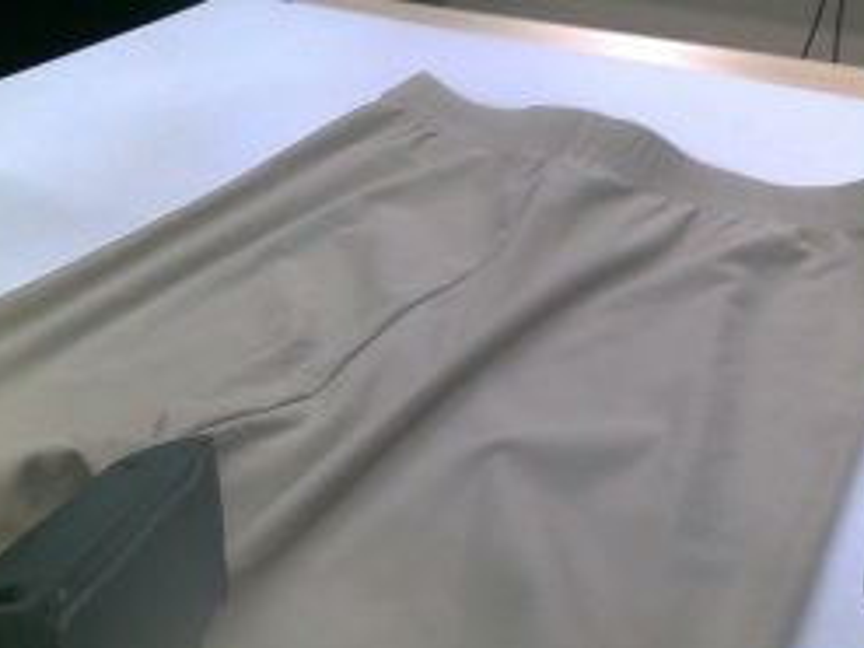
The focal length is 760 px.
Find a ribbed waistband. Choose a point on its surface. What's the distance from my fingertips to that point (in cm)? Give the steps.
Where the fingertips would meet: pixel (538, 464), depth ≈ 11.2 cm
Ribbed waistband: pixel (589, 134), depth ≈ 35.5 cm
Ahead = object depth − fingertip depth = 35.5 − 11.2 = 24.3 cm
Right of the fingertips ≈ 4.3 cm
Down from the fingertips ≈ -13.9 cm
Total distance = √(ahead² + right² + down²) = √(24.3² + 4.3² + (-13.9)²) = 28.3 cm
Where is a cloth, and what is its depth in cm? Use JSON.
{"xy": [519, 341], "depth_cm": 26.5}
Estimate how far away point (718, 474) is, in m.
0.215
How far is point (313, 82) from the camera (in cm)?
46.0
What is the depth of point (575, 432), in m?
0.231
